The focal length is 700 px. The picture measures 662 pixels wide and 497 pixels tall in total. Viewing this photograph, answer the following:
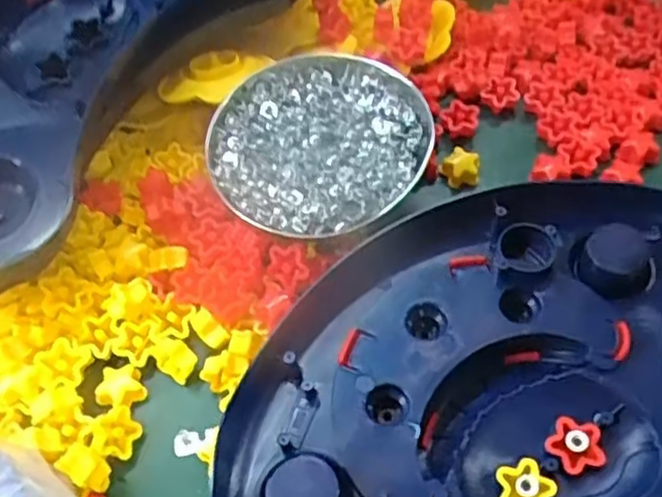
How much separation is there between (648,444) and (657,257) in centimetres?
10.6

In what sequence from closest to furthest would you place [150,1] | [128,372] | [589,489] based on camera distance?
[589,489] < [128,372] < [150,1]

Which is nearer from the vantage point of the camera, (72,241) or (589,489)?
(589,489)

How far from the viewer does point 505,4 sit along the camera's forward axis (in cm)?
49.8

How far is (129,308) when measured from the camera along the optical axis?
384 mm

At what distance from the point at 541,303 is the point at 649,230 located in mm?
78

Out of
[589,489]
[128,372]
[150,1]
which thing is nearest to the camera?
[589,489]

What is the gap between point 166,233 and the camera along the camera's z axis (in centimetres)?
41.1

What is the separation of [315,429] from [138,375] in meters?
0.110

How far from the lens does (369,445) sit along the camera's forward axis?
0.329 meters

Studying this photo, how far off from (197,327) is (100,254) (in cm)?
7.1

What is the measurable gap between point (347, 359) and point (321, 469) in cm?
6.0

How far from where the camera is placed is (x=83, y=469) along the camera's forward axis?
334mm

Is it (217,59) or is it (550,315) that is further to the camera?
(217,59)

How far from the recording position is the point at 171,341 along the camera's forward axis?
1.259 feet

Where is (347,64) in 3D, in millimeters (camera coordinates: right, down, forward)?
(10, -114, 432)

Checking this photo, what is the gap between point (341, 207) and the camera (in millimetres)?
380

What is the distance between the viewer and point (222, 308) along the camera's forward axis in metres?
0.381

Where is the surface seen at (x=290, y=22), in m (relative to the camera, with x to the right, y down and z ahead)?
(-0.028, -0.152, 0.470)

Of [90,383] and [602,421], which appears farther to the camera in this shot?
[90,383]

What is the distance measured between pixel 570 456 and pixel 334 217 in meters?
0.167

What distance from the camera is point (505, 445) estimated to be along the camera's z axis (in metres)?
0.338

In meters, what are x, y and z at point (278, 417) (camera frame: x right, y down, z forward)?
(-0.026, 0.084, 0.349)
